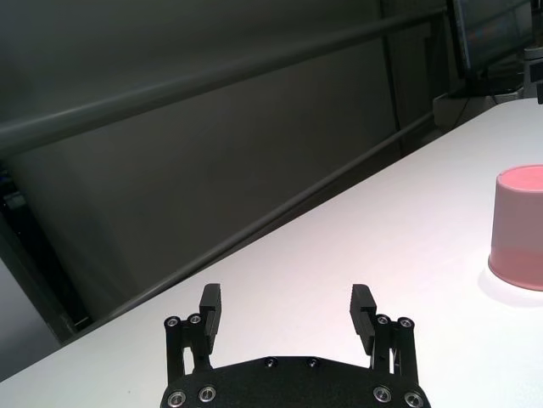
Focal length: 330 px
Looking through the camera, the cup at (519, 224) is about 9 in away.
Looking through the camera, the point at (400, 121) is about 58 in away.
Looking through the camera, the point at (83, 362) is about 13 in away.
